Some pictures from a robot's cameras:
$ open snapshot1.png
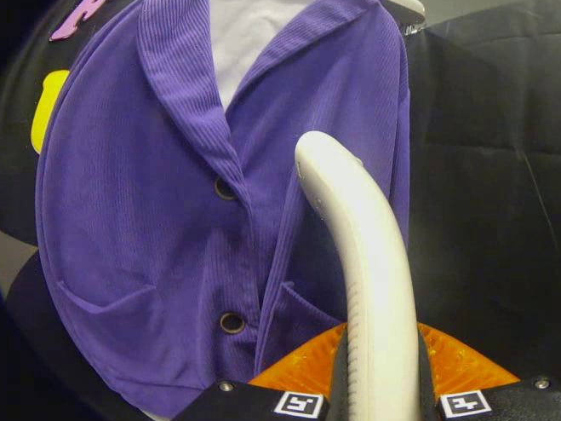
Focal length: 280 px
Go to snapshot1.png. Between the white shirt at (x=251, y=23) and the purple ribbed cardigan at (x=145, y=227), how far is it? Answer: Roughly 21.6 cm
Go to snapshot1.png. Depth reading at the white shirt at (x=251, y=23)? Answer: Roughly 20.3 cm
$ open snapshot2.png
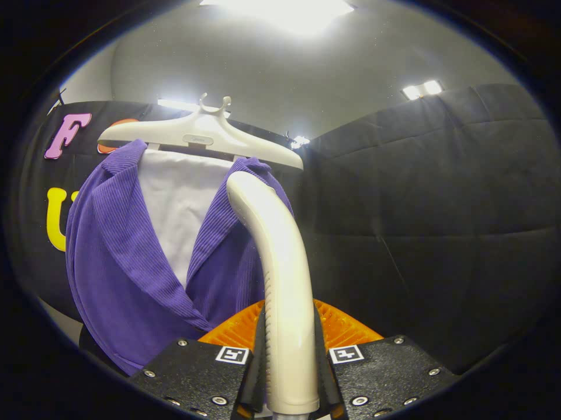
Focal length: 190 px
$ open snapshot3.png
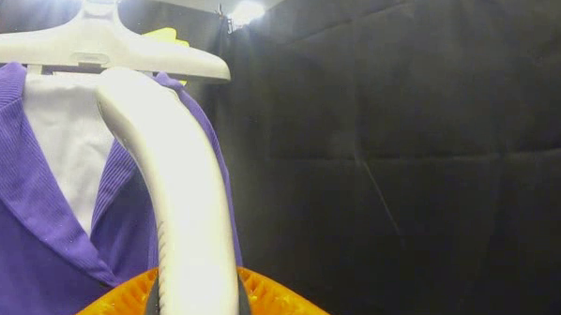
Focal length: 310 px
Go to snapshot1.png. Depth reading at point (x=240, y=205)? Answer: Roughly 20.3 cm
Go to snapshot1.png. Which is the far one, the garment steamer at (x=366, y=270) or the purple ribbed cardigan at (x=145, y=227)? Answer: The purple ribbed cardigan
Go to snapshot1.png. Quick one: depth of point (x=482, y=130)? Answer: Roughly 50.3 cm
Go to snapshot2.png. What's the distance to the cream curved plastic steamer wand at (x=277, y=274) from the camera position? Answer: Roughly 11.3 cm
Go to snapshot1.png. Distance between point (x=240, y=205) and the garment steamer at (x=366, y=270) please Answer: Roughly 11.6 cm
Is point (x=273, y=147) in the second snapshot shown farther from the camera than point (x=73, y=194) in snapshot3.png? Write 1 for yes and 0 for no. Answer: 1
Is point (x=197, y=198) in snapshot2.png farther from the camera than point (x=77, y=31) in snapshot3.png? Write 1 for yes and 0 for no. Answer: 0
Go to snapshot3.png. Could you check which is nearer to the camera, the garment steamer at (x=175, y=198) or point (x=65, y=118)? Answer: The garment steamer at (x=175, y=198)
